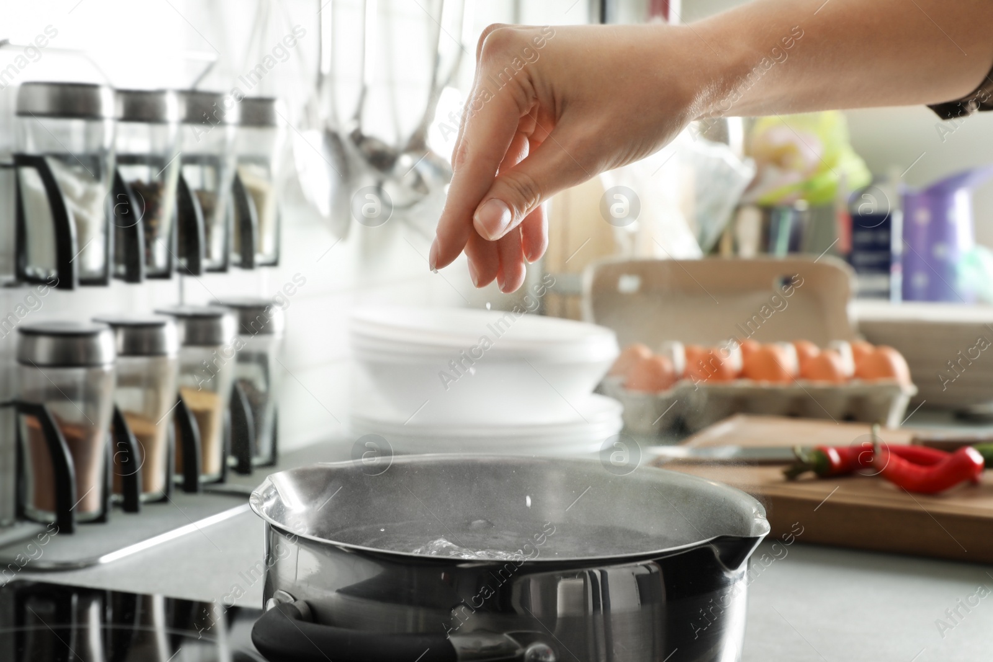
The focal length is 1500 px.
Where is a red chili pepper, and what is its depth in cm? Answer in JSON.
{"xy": [856, 458], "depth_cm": 102.1}
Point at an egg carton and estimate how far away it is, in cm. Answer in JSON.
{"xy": [759, 401], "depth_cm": 137.2}
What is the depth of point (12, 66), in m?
0.884
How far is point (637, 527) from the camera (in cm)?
74.8
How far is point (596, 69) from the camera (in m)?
0.741
